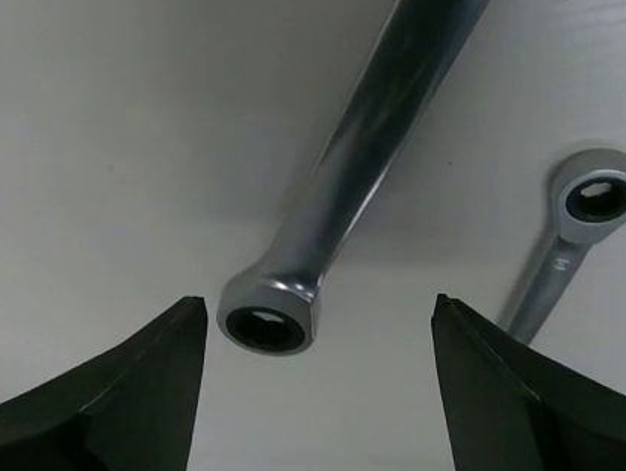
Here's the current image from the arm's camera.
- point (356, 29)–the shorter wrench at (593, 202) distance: 0.076 m
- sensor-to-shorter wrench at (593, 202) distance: 0.152 m
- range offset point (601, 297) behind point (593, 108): 0.049 m
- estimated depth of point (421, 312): 0.207 m
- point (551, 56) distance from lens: 0.129 m
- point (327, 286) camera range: 0.205 m
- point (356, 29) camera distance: 0.133 m
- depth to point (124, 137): 0.169 m
